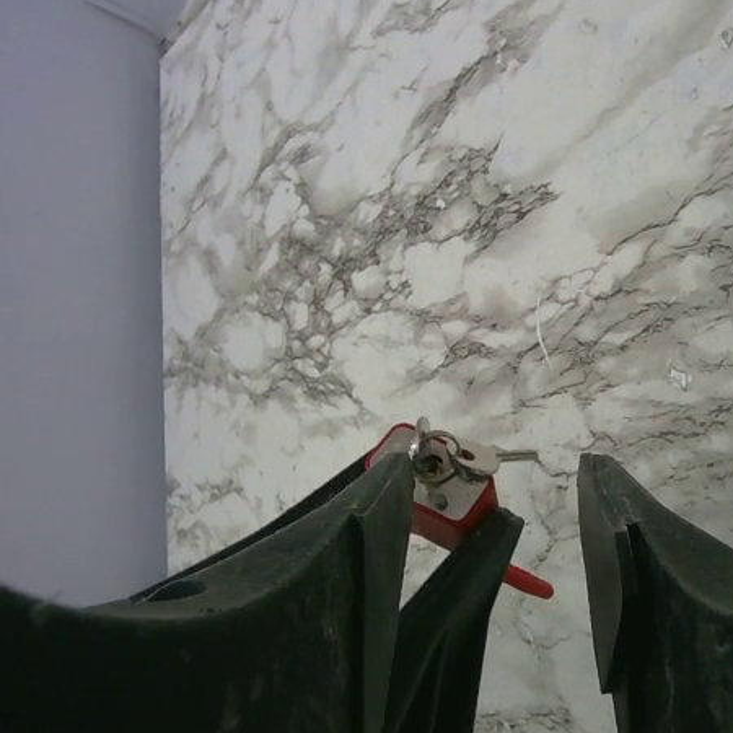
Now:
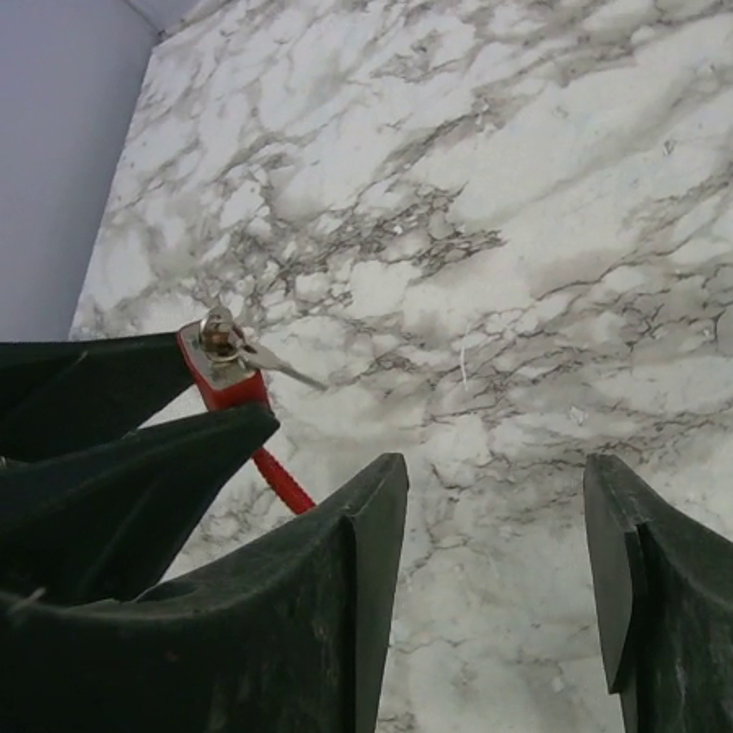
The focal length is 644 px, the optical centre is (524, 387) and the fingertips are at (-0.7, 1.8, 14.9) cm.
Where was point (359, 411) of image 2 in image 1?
[445, 406]
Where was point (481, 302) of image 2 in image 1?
[546, 268]
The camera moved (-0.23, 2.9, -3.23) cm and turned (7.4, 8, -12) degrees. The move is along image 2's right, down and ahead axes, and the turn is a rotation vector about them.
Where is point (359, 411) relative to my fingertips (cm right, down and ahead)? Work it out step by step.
In image 1: (445, 406)
Lens distortion: small
Corrected for the turn = (445, 406) rotated by (-7.4, -8, 12) degrees = (339, 464)
Disparity in y = 464 − 411 = 53 px
Pixels from centre = 464 − 387 = 77 px
Depth = (focal length × move down − pixels from centre × move ahead) / disparity = (644 × 2.9 − 77 × (-3.23)) / 53 = (1867.6 − (-248.71)) / 53 = 2116.31 / 53 = 39.9 cm
Right of the camera = (x − centre x) × depth / focal length = (359 − 524) × 39.9 / 644 = -10.2 cm
Down from the camera = (y − centre y) × depth / focal length = (411 − 387) × 39.9 / 644 = 1.5 cm
From the fingertips = (right, down, depth) − fingertips = (-10.2, 1.5, 39.9) − (-0.7, 1.8, 14.9) = (-9.5, -0.3, 25.0) cm
Would closing now pinch that exact spot? no
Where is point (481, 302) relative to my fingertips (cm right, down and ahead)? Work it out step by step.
In image 1: (546, 268)
Lens distortion: small
Corrected for the turn = (546, 268) rotated by (-7.4, -8, 12) degrees = (472, 350)
Disparity in y = 350 − 302 = 48 px
Pixels from centre = 350 − 387 = -37 px
Depth = (focal length × move down − pixels from centre × move ahead) / disparity = (644 × 2.9 − (-37) × (-3.23)) / 48 = (1867.6 − 119.51) / 48 = 1748.09 / 48 = 36.4 cm
Right of the camera = (x − centre x) × depth / focal length = (481 − 524) × 36.4 / 644 = -2.4 cm
Down from the camera = (y − centre y) × depth / focal length = (302 − 387) × 36.4 / 644 = -4.8 cm
From the fingertips = (right, down, depth) − fingertips = (-2.4, -4.8, 36.4) − (-0.7, 1.8, 14.9) = (-1.7, -6.6, 21.5) cm
Would closing now pinch that exact spot? no
